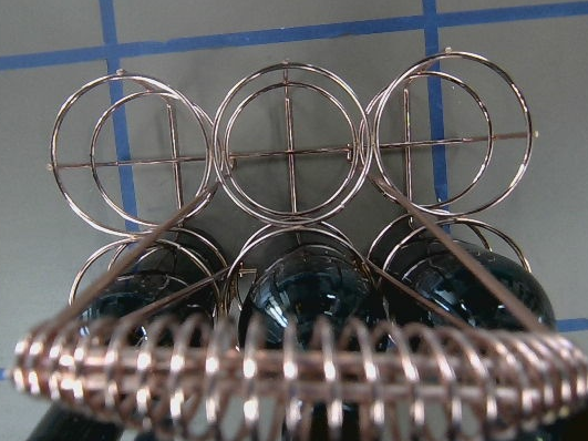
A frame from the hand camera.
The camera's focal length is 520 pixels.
distance from camera to the surface at (x=497, y=64): 39 cm
the surface at (x=157, y=11) vs the surface at (x=494, y=270) nearer: the surface at (x=494, y=270)
Distance (the surface at (x=98, y=238), the surface at (x=497, y=64)): 33 cm
the surface at (x=129, y=12) observed depth: 38 cm
depth at the surface at (x=226, y=78): 39 cm
